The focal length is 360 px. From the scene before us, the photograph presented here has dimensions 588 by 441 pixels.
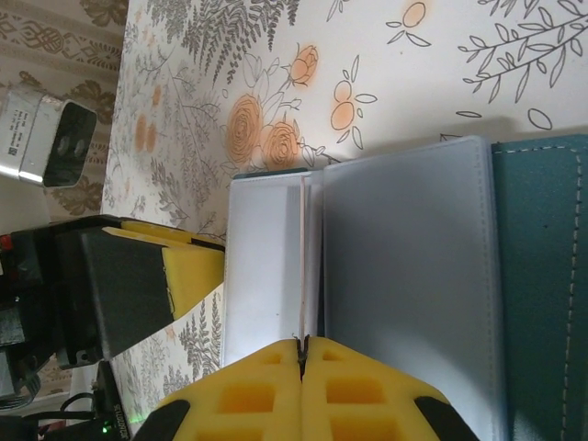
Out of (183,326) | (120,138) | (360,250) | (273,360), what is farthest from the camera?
(120,138)

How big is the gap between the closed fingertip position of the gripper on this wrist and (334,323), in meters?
0.042

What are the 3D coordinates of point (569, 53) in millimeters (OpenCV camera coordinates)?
(66, -40, 86)

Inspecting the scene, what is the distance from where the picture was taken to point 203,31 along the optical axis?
256 mm

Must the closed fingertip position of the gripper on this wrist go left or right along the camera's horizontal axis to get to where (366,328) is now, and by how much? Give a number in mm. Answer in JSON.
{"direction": "right", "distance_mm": 22}

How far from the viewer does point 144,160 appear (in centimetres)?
35.6

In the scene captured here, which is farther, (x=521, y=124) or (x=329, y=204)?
(x=329, y=204)

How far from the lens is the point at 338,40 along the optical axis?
0.485 ft

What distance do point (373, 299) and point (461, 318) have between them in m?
0.030

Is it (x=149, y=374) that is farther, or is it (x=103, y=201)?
(x=103, y=201)

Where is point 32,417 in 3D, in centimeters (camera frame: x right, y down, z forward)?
(-26.5, 19.8, 35.6)

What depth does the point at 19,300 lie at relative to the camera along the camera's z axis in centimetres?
14.1

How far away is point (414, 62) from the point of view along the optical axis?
0.390 feet

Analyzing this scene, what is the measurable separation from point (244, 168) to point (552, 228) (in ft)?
0.501

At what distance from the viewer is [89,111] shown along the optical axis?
0.183 m

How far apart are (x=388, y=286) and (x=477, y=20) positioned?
0.083 metres

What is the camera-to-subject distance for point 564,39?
8.6 cm

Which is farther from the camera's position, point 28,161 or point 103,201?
point 103,201

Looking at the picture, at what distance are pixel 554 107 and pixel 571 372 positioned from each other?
6.2cm

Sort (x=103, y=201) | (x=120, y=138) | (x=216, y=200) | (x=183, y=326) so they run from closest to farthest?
(x=216, y=200) < (x=183, y=326) < (x=120, y=138) < (x=103, y=201)

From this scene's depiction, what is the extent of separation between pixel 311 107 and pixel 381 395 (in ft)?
0.410

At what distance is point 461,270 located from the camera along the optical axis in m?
0.097

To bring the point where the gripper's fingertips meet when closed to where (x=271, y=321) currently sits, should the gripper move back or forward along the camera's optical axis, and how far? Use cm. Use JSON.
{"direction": "forward", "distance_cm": 5.7}

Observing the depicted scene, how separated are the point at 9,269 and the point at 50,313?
0.025m

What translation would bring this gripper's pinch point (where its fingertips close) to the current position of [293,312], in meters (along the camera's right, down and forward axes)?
(-0.002, 0.001, 0.048)

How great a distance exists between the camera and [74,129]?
0.567 feet

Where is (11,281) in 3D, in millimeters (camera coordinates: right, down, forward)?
(-120, 26, 149)
